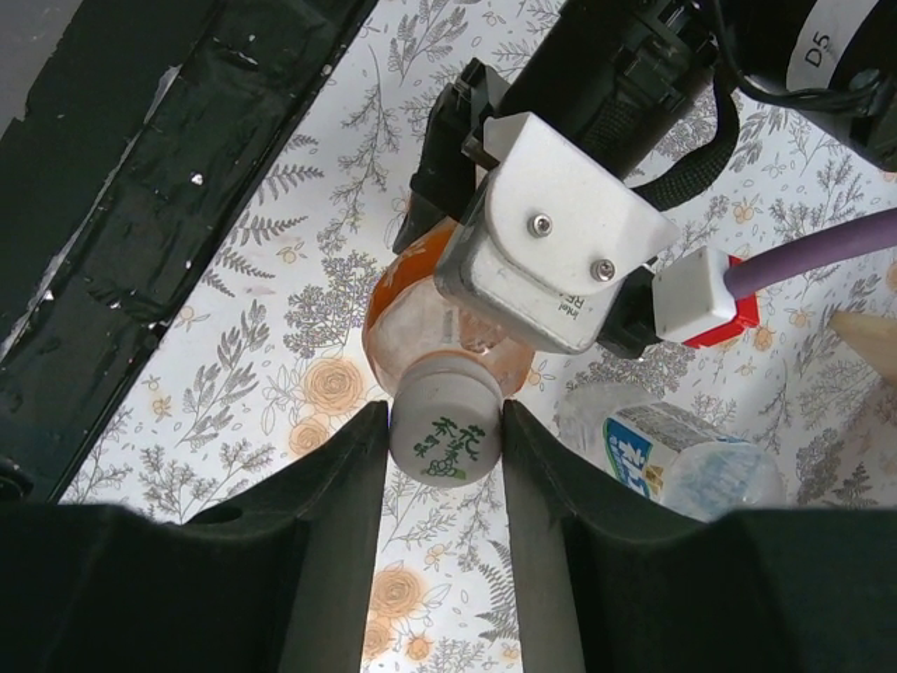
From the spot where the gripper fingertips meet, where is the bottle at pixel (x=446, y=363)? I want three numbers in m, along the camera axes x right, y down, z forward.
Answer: (0.001, -0.014, -0.007)
